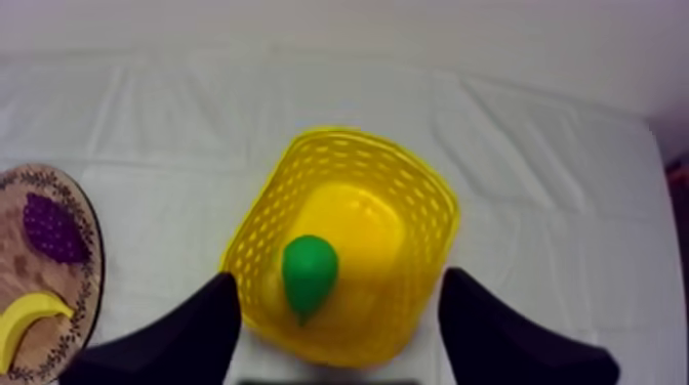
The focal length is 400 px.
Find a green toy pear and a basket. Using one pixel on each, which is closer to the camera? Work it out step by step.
Green toy pear: at (310, 257), depth: about 39.1 cm
Basket: at (353, 193), depth: about 46.4 cm
Compare the depths: 39.1 < 46.4
Closer: green toy pear
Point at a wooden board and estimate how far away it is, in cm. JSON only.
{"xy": [32, 272], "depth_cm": 38.5}
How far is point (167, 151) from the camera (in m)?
0.464
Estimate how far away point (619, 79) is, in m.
0.509
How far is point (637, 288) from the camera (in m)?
0.470
